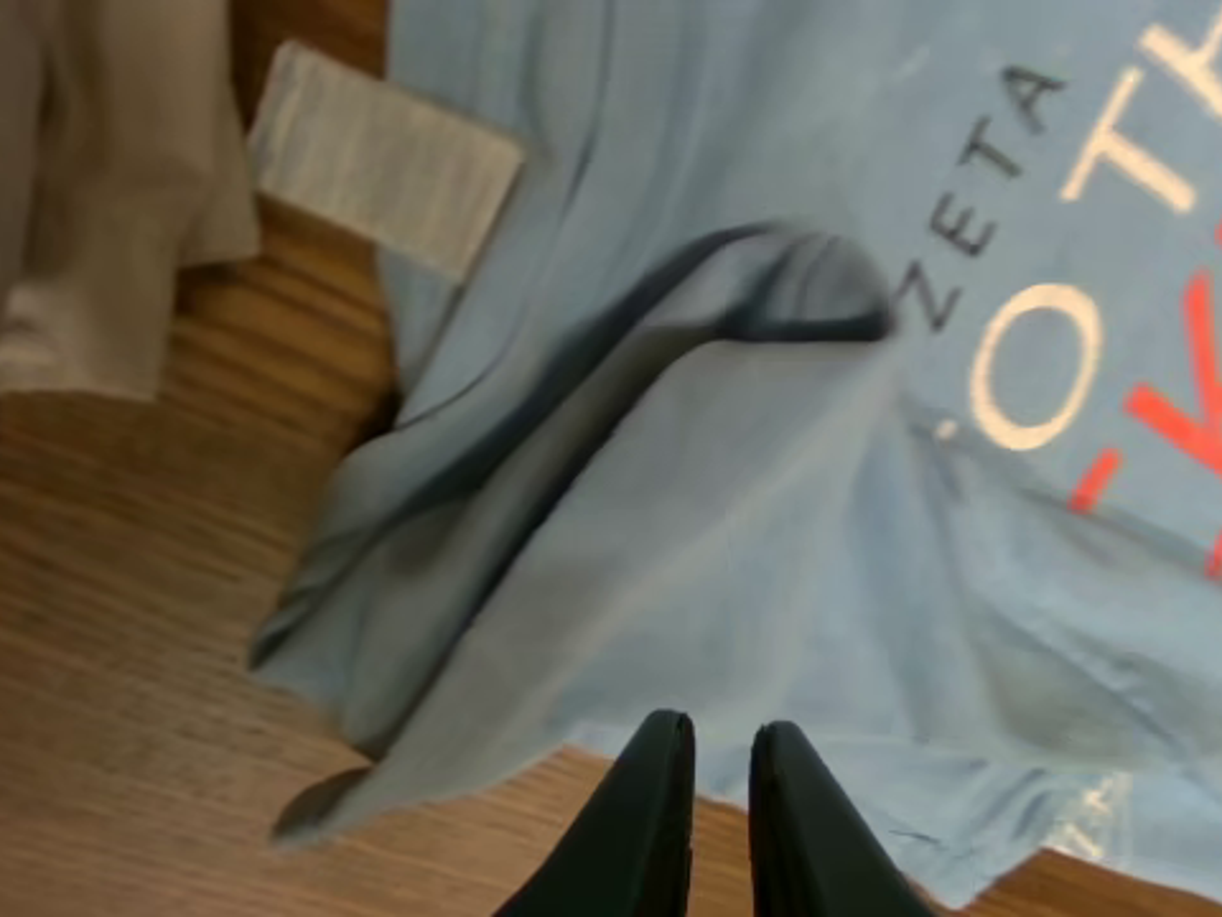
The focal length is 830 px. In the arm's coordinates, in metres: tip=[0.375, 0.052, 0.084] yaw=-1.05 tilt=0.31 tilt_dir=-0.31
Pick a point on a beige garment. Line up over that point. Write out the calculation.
Beige garment: pixel (77, 149)
Where the gripper would land: (628, 509)
Error right in the picture ≈ -0.080 m
Error up in the picture ≈ 0.070 m
Picture right, in the arm's axes = (cos(yaw), sin(yaw)) = (cos(-1.05), sin(-1.05)) = (0.498, -0.867)
Picture up, in the arm's axes = (-sin(yaw), cos(yaw)) = (0.867, 0.498)
Move = error right × picture right + error up × picture up = -0.080 × (0.498, -0.867) + 0.070 × (0.867, 0.498) = (0.021, 0.104) m
New position = tip + move = (0.375, 0.052) + (0.021, 0.104) = (0.396, 0.156) m
Distance to move = √(0.021² + 0.104²) = 0.106 m
Lined up to begin with (within 0.02 m)? 0.106 ≥ 0.02, so no
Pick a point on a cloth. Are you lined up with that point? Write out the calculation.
Cloth: pixel (1085, 538)
Where the gripper would land: (628, 509)
Error right in the picture ≈ 0.118 m
Error up in the picture ≈ -0.016 m
Picture right, in the arm's axes = (cos(yaw), sin(yaw)) = (cos(-1.05), sin(-1.05)) = (0.498, -0.867)
Picture up, in the arm's axes = (-sin(yaw), cos(yaw)) = (0.867, 0.498)
Move = error right × picture right + error up × picture up = 0.118 × (0.498, -0.867) + (-0.016) × (0.867, 0.498) = (0.045, -0.110) m
New position = tip + move = (0.375, 0.052) + (0.045, -0.110) = (0.420, -0.058) m
Distance to move = √(0.045² + (-0.110)²) = 0.119 m
Lined up (within 0.02 m)? 0.119 ≥ 0.02, so no
